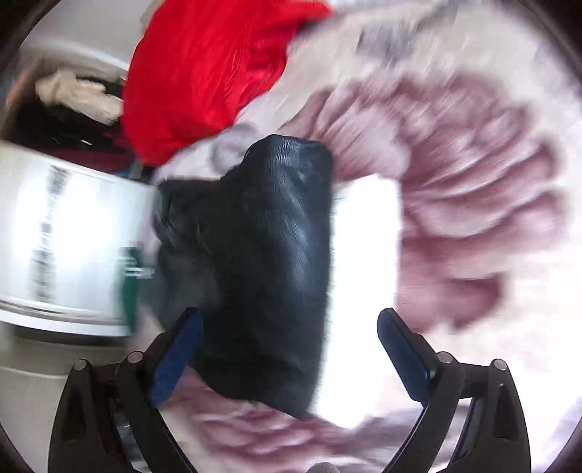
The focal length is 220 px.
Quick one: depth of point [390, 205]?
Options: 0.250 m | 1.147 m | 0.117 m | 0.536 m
0.250 m
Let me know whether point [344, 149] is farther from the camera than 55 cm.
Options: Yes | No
No
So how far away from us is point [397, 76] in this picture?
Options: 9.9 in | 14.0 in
9.9 in
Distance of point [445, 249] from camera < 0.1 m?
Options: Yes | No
No
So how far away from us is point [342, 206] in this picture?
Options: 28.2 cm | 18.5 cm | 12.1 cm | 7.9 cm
28.2 cm
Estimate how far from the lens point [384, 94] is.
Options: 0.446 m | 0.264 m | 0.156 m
0.264 m
